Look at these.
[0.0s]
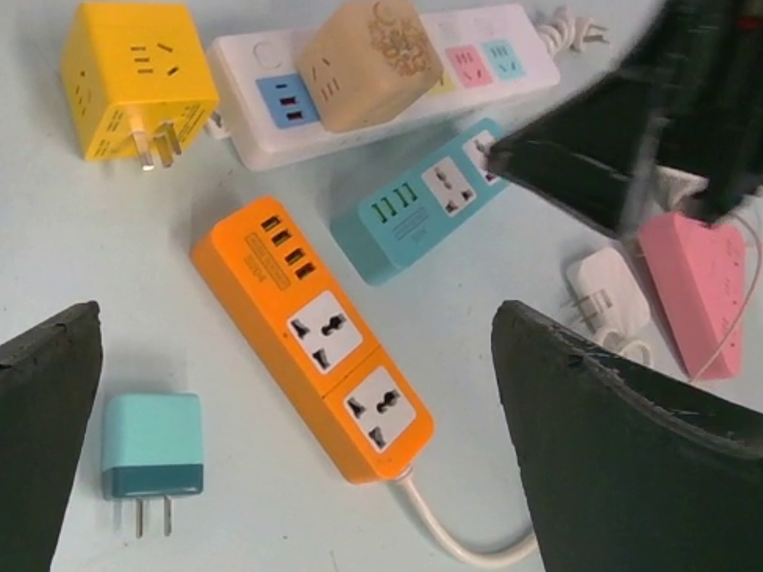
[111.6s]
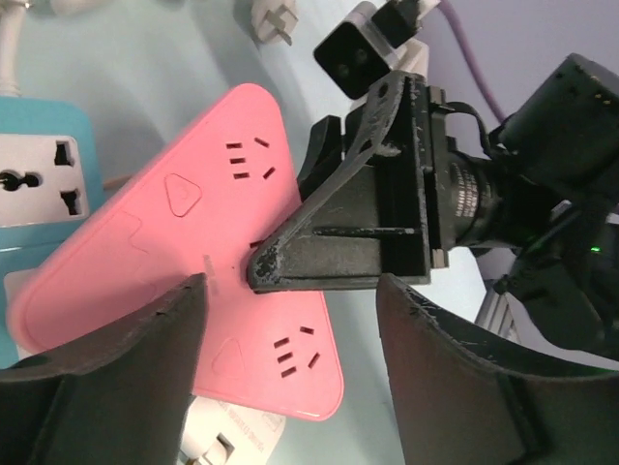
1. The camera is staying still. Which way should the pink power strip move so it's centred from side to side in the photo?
right
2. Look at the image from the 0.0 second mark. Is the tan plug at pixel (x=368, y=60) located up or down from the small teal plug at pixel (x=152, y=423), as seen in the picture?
up
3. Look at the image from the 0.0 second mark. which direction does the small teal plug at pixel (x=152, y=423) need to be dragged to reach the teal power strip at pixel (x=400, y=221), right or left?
right
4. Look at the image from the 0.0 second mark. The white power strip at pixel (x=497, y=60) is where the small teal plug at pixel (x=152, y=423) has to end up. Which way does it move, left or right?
right
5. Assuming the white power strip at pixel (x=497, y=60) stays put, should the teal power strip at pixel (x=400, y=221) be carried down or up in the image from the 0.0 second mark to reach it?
up
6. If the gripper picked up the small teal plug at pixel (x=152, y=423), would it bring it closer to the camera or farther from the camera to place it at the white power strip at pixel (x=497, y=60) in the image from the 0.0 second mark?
farther
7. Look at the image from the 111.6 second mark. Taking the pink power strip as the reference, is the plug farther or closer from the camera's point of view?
farther
